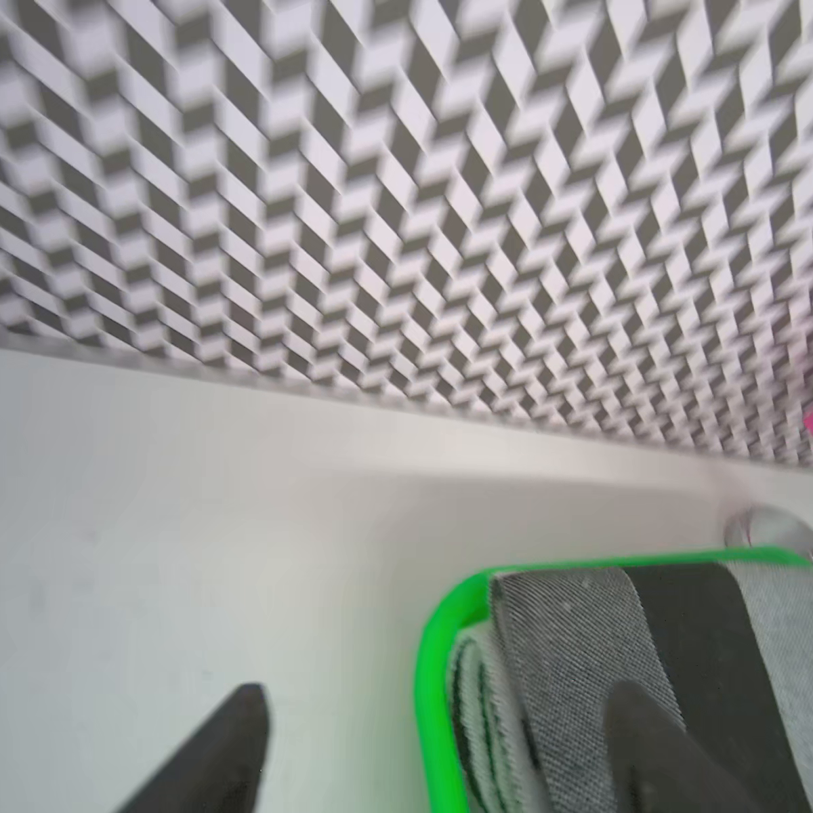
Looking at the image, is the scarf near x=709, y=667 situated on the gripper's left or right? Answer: right
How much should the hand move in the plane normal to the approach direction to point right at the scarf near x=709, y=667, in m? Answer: right by 0.176, down by 0.141
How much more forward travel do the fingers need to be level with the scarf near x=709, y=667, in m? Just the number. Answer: 0.105
